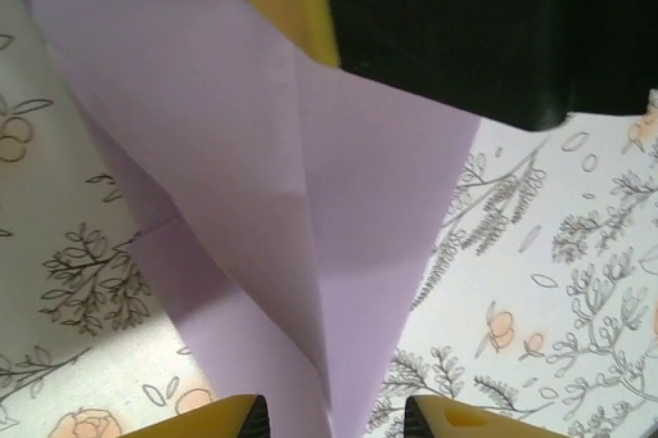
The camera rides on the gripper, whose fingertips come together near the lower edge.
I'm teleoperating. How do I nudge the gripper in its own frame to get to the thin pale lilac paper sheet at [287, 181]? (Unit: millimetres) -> left 12, then up 31, then forward 45
